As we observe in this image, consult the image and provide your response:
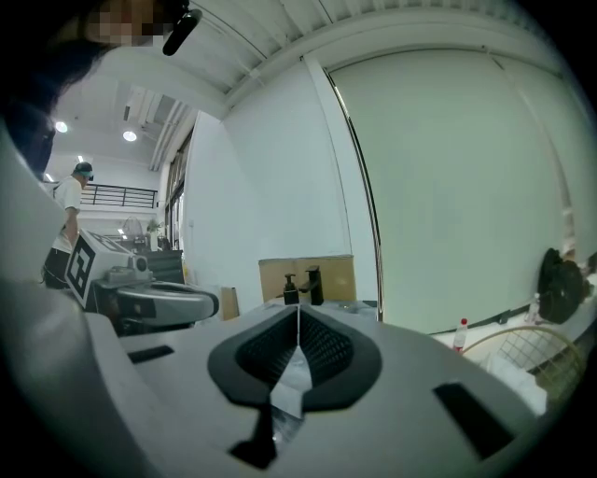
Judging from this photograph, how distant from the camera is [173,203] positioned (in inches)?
124.20

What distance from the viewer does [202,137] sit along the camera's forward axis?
1.598 meters

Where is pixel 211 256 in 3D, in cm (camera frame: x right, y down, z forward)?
(-88.4, 20.1, 129.3)

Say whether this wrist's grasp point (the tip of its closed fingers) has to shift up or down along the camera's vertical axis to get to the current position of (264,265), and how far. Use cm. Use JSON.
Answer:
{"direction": "down", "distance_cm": 13.2}

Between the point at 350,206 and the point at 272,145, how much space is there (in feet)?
2.319

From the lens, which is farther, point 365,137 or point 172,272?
point 172,272

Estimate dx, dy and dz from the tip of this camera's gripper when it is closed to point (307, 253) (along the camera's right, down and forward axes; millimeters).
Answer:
(57, 37, 635)

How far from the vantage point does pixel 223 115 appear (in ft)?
4.036

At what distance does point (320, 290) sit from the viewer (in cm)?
58.4

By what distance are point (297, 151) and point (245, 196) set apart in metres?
0.498

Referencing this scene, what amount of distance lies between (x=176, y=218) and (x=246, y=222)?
3.243m

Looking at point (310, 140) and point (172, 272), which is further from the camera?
point (172, 272)

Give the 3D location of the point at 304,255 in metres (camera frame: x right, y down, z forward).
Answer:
(0.036, 0.101, 0.748)

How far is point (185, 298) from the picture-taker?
10.6 centimetres

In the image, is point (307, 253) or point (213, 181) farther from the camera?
point (213, 181)

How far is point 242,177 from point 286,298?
3.080 ft

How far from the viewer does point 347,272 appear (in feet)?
1.945

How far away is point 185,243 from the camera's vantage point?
174.4 centimetres

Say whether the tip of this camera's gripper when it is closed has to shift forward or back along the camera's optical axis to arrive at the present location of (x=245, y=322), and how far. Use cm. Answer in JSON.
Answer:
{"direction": "back", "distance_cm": 3.2}

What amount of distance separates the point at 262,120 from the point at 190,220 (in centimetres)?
152.1

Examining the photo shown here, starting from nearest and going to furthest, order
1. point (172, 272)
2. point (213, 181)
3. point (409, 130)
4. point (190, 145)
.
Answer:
point (409, 130), point (172, 272), point (213, 181), point (190, 145)

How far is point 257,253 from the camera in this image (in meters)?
0.930

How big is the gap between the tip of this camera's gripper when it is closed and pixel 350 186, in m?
0.616

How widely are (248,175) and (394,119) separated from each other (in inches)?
42.26

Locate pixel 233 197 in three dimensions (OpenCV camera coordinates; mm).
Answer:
(-533, -325, 1083)

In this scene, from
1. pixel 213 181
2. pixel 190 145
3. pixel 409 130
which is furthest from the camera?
pixel 190 145

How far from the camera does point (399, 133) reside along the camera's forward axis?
0.603 metres
